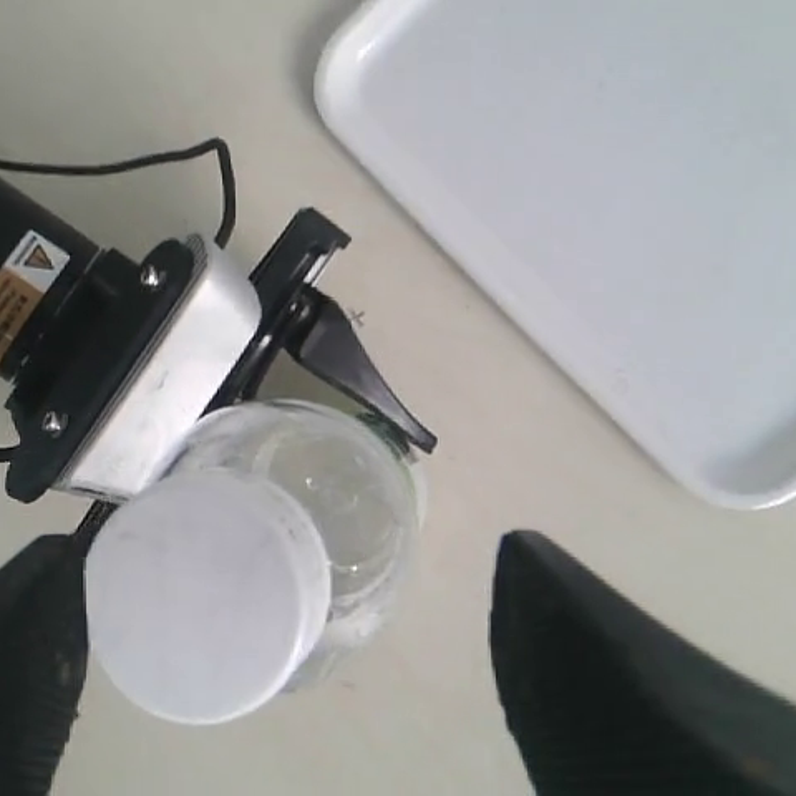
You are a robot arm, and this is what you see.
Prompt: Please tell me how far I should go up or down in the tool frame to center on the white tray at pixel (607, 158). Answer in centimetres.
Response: up 3.5 centimetres

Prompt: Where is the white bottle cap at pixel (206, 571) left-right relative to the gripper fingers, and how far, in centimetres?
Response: left 1.4 centimetres

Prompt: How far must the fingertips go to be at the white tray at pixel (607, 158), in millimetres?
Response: 286 millimetres

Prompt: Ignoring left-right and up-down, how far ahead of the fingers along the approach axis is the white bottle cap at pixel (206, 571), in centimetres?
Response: 1.0 centimetres

